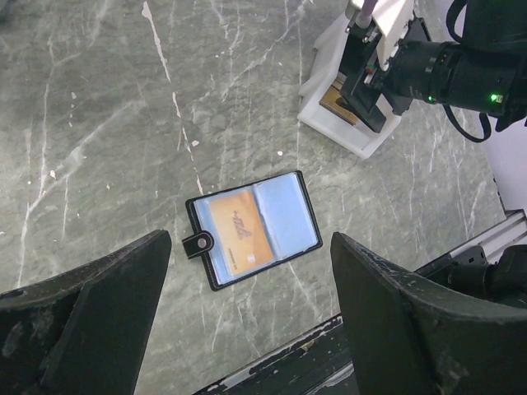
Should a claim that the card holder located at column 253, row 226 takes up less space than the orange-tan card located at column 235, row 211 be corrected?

yes

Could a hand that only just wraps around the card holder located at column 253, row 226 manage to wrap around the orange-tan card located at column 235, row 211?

yes

